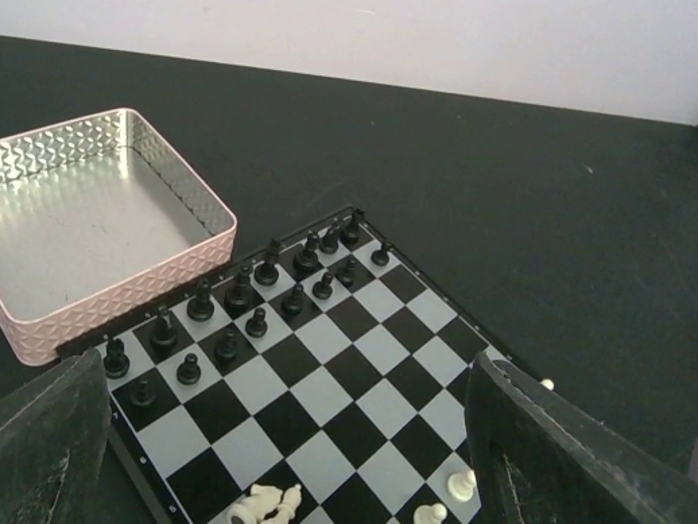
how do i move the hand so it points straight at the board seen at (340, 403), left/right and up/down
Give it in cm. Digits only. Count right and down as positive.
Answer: (3.3, 20.0)
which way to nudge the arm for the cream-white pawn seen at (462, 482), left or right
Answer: right
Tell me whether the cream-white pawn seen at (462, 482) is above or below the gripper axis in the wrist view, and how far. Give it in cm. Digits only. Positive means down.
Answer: 22.1
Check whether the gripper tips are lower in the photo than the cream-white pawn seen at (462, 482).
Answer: no
